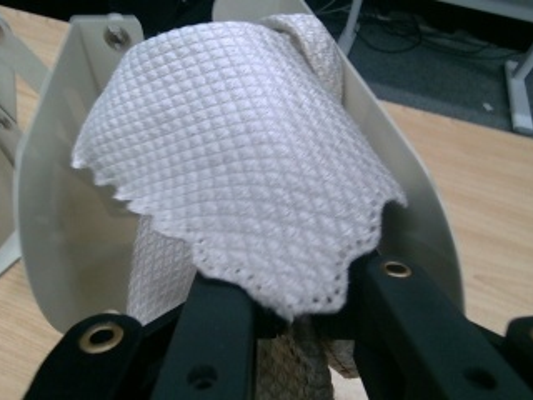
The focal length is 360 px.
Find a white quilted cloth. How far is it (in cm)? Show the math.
Location: (220, 137)
Edge pixels: (177, 30), (293, 315)
Apparent size = √((293 - 177)² + (315 - 30)²) = 308 px
True size ≈ 6.8 cm
Depth = focal length · true size / apparent size = 360 · 6.8 / 308 = 7.9 cm
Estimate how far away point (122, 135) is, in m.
0.082
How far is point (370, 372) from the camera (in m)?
0.072
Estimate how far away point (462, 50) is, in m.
1.663
